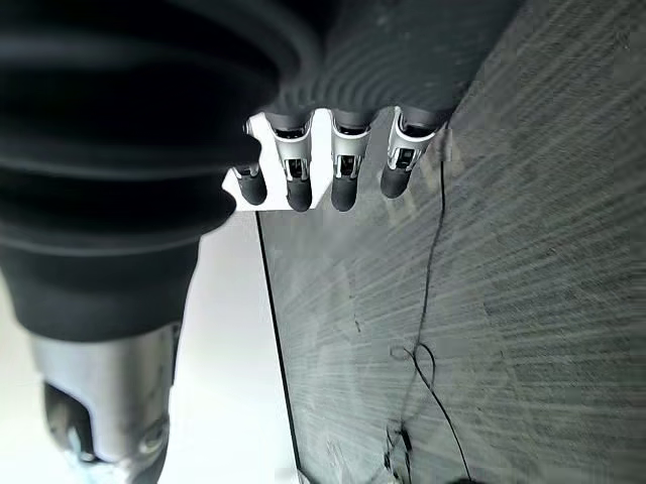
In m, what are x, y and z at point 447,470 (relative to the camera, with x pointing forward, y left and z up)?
(1.093, -0.482, -0.731)

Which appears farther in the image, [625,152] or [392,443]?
[392,443]

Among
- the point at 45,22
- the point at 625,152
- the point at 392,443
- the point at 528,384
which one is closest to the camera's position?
the point at 45,22

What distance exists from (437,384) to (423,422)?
0.674 feet

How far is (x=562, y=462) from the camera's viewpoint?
722 millimetres

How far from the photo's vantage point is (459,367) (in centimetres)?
98.5

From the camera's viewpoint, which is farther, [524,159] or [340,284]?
[340,284]

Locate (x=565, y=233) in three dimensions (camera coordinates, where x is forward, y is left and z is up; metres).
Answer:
(0.673, -0.547, 0.051)

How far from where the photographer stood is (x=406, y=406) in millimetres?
1287

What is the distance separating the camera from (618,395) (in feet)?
1.999

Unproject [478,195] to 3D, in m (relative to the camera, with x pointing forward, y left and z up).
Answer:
(0.859, -0.463, 0.168)

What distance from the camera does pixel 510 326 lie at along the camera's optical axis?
812mm

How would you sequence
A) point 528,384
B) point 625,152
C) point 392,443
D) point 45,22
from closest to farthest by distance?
1. point 45,22
2. point 625,152
3. point 528,384
4. point 392,443

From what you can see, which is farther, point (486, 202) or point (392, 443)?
point (392, 443)

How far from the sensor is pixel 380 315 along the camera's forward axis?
1410 millimetres

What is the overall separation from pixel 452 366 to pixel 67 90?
3.695 feet

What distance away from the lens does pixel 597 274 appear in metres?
0.628

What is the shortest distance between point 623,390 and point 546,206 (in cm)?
39.2

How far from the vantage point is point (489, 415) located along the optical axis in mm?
902

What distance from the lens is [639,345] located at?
57.1 centimetres

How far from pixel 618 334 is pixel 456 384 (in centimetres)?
49.5

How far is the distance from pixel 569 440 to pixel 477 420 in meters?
0.266

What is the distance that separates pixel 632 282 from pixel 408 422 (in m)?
0.968
